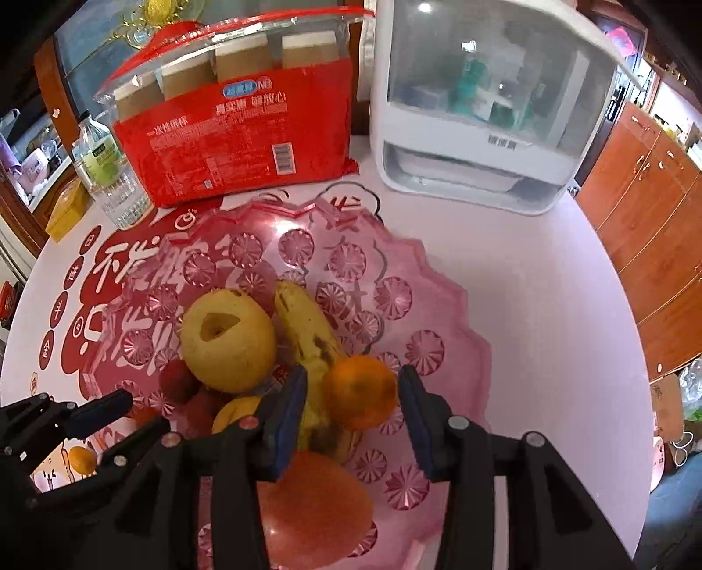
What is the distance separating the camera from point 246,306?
0.531ft

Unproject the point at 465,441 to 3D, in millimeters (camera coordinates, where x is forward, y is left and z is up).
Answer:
(65, -33, -40)

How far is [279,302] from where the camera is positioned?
7.03 inches

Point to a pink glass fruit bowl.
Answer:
[442,281]

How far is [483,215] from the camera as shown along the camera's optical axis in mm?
284

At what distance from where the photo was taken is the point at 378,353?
0.184 meters

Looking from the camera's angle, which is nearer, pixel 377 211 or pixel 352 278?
pixel 352 278

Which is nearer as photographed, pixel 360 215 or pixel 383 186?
pixel 360 215

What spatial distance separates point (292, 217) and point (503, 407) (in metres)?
0.225

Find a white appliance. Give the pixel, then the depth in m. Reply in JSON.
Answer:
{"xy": [482, 114], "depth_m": 0.188}

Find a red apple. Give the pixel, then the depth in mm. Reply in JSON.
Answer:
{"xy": [307, 513], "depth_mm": 82}

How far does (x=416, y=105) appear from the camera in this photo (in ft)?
0.629

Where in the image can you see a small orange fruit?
[81, 458]

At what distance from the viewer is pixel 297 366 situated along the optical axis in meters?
0.113

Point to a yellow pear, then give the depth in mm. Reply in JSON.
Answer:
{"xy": [228, 338], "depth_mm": 146}

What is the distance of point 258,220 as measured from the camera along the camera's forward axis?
19.3cm

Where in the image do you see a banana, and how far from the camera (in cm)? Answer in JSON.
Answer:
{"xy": [307, 333], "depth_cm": 16.5}

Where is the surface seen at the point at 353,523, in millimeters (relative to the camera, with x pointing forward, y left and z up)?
(86, -1, -95)

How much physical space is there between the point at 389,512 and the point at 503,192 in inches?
13.60

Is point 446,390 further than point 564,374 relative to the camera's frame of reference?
No

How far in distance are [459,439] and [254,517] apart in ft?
0.193

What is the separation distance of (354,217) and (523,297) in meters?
0.185

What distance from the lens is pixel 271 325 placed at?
0.168 m
